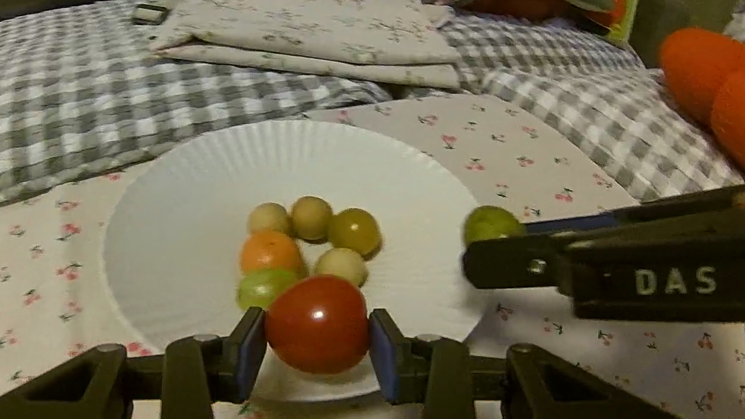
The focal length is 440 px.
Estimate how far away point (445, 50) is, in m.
0.425
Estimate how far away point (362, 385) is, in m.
0.162
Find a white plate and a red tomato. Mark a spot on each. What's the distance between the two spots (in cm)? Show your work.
White plate: pixel (174, 237), depth ≈ 24.5 cm
Red tomato: pixel (315, 325), depth ≈ 13.8 cm
Difference in the image plane ≈ 8.5 cm
Depth difference = 24.5 - 13.8 = 10.7 cm
Total distance = sqrt(difference in the image plane^2 + depth difference^2) = sqrt(8.5^2 + 10.7^2) = 13.7 cm
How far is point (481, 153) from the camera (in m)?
0.348
